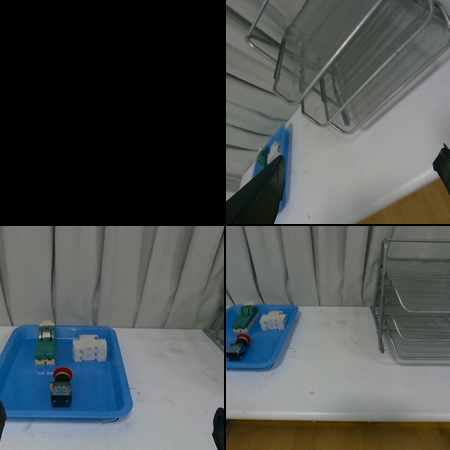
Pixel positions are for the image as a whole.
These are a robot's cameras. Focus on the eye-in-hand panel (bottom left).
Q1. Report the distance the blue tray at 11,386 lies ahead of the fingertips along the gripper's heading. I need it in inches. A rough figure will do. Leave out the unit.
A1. 13

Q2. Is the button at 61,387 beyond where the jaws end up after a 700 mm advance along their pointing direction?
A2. Nope

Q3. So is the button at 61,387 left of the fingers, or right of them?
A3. left

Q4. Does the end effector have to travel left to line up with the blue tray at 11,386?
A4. Yep

